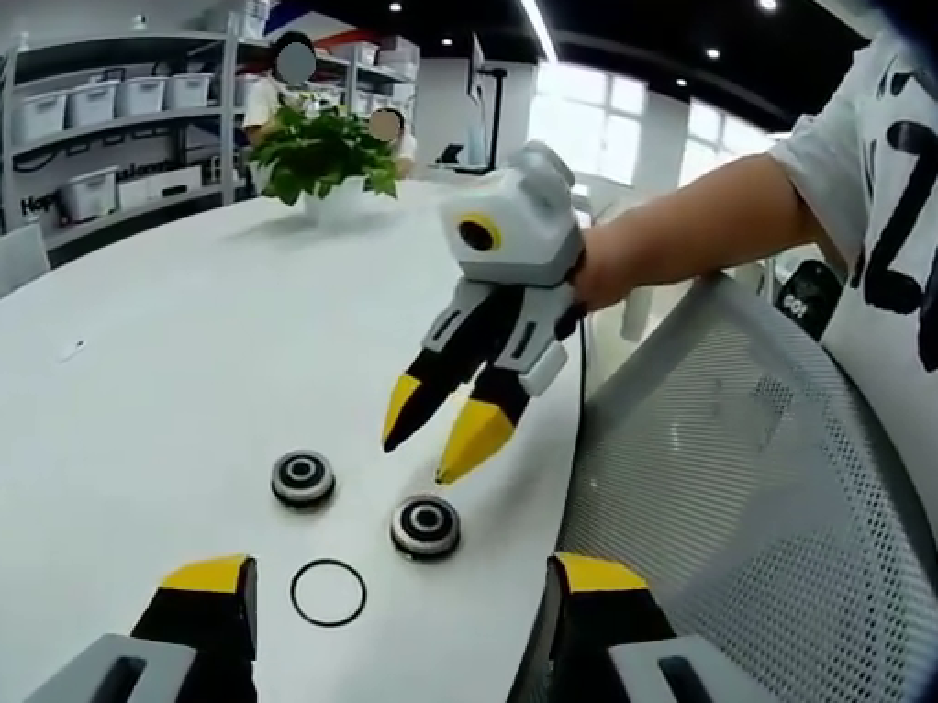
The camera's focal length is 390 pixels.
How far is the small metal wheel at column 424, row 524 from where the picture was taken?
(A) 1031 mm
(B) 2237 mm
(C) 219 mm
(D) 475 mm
C

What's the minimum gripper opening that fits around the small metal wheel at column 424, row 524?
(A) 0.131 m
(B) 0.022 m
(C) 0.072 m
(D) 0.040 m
D

